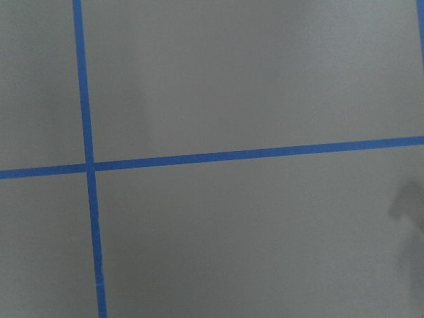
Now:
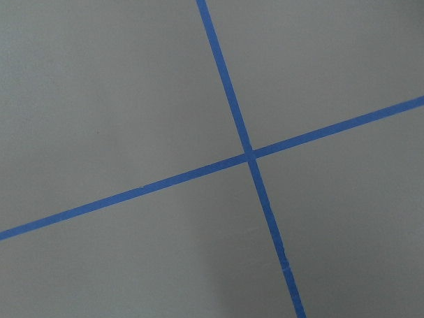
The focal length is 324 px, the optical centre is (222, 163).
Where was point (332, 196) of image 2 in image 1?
[159, 223]
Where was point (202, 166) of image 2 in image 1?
[42, 166]
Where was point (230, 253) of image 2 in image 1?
[49, 257]
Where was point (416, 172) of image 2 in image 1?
[240, 218]
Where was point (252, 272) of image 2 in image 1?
[66, 281]
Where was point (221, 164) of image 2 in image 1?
[60, 169]
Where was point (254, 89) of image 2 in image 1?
[108, 105]
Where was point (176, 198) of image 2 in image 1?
[9, 192]
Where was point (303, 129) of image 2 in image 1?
[146, 154]
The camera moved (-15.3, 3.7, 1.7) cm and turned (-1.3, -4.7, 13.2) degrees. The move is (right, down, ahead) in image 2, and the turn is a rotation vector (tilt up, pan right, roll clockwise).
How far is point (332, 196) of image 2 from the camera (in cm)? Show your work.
Same point in image 1: (159, 223)
Lens distortion: small
Without the rotation = (159, 223) rotated by (1.3, 4.7, -13.2) degrees = (200, 224)
Parallax in x = 200 - 332 = -132 px
Pixels from centre = 200 - 222 = -22 px
Depth = (focal length * move right - pixels from centre * move ahead) / parallax = (324 * (-15.3) - (-22) * 1.7) / (-132) = (-4957.2 - (-37.4)) / (-132) = -4919.8 / (-132) = 37.3 cm
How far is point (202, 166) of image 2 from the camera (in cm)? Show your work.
Same point in image 1: (42, 166)
Lens distortion: small
Without the rotation = (42, 166) rotated by (1.3, 4.7, -13.2) degrees = (80, 195)
Parallax in x = 80 - 202 = -122 px
Pixels from centre = 80 - 222 = -142 px
Depth = (focal length * move right - pixels from centre * move ahead) / parallax = (324 * (-15.3) - (-142) * 1.7) / (-122) = (-4957.2 - (-241.4)) / (-122) = -4715.8 / (-122) = 38.7 cm
